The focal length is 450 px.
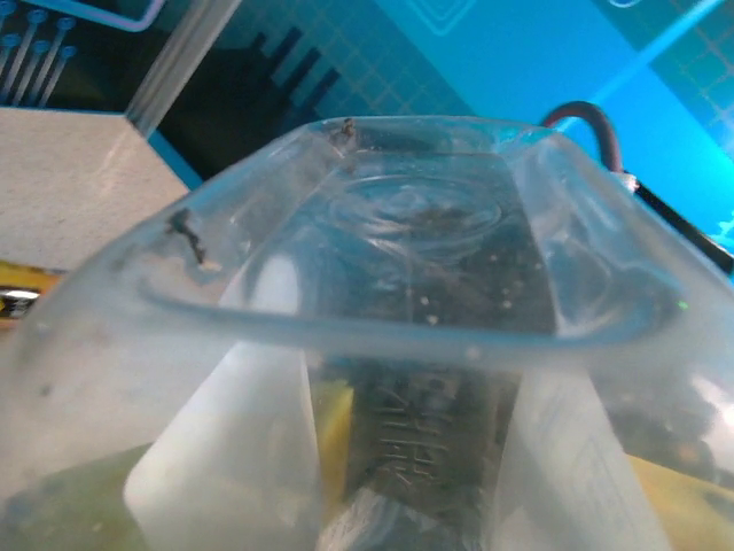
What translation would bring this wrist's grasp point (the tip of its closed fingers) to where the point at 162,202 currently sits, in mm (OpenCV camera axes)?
(-308, -142, 573)

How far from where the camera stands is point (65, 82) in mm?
621

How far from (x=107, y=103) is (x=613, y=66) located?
748 mm

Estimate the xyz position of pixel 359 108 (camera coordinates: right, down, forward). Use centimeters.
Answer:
(-1.1, -25.4, 68.1)

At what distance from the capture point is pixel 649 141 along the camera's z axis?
579 millimetres

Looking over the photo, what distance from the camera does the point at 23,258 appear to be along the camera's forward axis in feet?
1.49

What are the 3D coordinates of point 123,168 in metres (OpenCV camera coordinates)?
(-0.360, -0.157, 0.654)

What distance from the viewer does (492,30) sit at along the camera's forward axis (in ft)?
1.96

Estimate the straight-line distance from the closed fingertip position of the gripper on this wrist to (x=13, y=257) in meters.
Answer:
0.51

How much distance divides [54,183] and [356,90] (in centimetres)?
42.5

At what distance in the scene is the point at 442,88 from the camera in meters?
0.64

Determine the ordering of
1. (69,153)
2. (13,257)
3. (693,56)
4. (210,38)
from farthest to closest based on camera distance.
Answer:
(210,38), (69,153), (693,56), (13,257)

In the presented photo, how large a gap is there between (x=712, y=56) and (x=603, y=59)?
118mm

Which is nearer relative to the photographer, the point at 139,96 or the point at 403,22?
the point at 403,22

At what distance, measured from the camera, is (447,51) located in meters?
0.62

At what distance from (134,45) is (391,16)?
1.254ft

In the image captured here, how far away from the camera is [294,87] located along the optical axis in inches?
27.63

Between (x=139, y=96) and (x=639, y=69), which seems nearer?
(x=639, y=69)

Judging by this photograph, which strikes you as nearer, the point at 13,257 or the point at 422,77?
the point at 13,257

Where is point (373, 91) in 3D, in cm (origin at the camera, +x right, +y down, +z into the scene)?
(1.0, -27.5, 66.8)

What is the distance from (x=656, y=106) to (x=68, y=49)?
77.0 centimetres

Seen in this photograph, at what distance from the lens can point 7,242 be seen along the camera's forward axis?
45.3cm

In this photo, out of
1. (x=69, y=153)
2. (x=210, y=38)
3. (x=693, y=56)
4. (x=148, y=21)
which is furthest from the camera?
(x=210, y=38)

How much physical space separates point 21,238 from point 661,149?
2.520ft

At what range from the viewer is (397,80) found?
0.65m

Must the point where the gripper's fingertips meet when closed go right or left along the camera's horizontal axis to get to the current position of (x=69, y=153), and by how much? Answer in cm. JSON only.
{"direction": "left", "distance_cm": 40.1}
